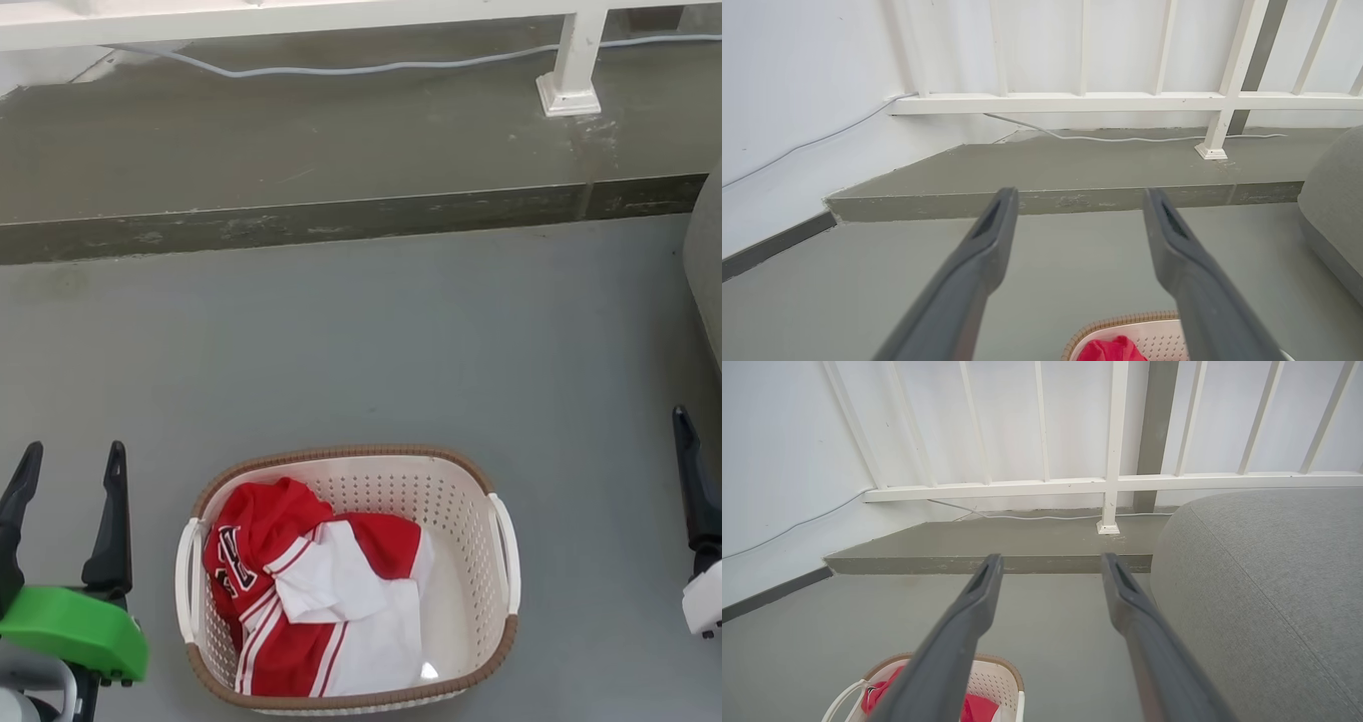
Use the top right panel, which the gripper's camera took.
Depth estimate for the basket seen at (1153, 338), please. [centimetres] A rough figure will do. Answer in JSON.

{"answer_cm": 44}

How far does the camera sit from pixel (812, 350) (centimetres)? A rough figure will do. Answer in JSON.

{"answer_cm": 56}

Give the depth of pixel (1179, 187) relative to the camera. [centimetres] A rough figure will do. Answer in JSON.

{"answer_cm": 77}

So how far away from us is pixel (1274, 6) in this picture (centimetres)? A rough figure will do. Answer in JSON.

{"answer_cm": 82}

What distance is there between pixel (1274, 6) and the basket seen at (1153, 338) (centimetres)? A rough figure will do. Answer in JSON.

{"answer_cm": 95}

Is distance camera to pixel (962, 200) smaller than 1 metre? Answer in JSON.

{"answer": true}

